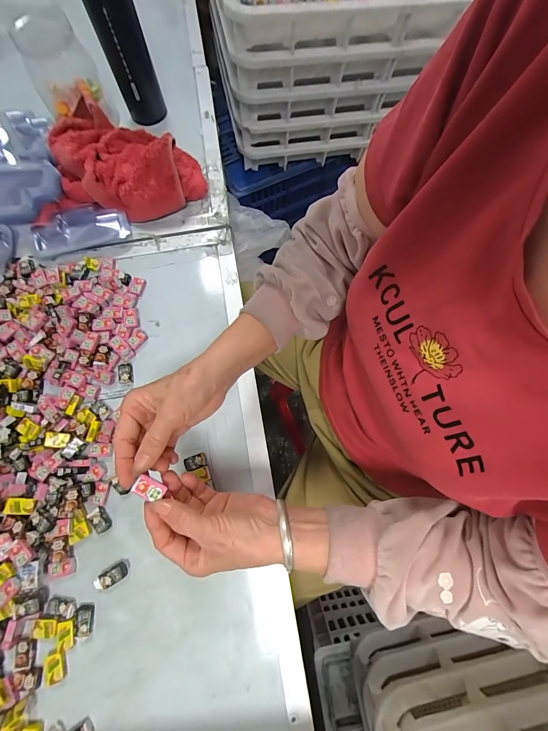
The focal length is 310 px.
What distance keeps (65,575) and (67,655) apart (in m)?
0.075

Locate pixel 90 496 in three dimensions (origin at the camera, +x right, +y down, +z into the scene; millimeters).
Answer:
(-219, 156, 373)

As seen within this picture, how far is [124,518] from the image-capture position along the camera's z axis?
14.65 inches

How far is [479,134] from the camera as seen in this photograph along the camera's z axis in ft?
0.537

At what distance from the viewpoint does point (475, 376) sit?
20.4cm

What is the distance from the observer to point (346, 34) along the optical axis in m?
0.564

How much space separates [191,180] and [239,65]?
295 mm

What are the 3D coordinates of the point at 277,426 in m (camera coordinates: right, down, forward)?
(0.013, 0.200, 1.024)

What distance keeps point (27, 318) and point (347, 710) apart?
2.498 feet

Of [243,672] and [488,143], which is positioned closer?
[488,143]

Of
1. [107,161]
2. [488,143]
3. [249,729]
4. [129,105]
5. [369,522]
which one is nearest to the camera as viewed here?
[488,143]

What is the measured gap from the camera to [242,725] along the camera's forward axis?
0.319 meters

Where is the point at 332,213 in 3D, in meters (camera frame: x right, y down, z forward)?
(0.057, -0.148, 0.304)

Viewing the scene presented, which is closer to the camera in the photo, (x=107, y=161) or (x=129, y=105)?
(x=107, y=161)

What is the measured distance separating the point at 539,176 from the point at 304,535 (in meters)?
0.284

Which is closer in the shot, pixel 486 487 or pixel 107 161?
pixel 486 487

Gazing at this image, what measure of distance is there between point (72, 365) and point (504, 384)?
46.4 centimetres

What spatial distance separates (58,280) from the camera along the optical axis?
1.449ft

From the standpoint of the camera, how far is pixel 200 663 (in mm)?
333

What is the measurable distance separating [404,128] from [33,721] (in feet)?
2.065

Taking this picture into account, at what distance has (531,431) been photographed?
17.9 cm

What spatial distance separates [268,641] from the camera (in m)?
0.345

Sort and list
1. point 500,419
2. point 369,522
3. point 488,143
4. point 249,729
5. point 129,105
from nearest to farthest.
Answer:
1. point 488,143
2. point 500,419
3. point 369,522
4. point 249,729
5. point 129,105
